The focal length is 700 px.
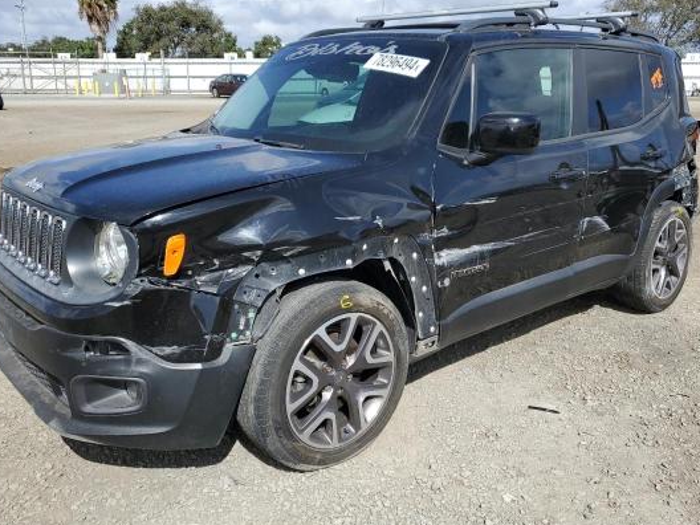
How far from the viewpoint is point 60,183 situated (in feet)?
9.71

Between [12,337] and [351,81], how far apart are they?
2.03 metres

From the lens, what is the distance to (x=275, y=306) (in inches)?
111

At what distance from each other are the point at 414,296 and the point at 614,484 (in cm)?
121

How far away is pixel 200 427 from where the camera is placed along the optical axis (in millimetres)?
2736

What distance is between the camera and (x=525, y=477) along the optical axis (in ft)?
10.2

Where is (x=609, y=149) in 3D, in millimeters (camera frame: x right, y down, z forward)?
(1583, -692, 4245)

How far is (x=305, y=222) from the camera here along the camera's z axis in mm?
2816

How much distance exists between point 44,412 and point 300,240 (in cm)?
124

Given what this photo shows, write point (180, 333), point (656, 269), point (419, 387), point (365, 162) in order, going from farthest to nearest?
point (656, 269) → point (419, 387) → point (365, 162) → point (180, 333)

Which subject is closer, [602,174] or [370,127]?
[370,127]

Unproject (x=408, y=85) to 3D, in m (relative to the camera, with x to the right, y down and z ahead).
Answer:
(0.29, -0.87, 3.45)

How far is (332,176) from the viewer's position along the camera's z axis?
9.79 ft

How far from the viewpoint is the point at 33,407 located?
9.44 ft

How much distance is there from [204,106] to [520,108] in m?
29.9

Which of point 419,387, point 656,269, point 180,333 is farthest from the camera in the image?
point 656,269

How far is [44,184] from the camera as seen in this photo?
3.02 meters

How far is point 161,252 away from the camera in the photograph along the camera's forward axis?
2552mm

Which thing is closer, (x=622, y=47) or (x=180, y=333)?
(x=180, y=333)

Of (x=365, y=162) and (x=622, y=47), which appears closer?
(x=365, y=162)

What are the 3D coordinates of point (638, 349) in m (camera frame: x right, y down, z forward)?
(1.86, 0.56, 4.46)

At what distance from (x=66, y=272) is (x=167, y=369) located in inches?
22.8

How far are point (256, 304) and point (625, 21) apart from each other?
13.1ft
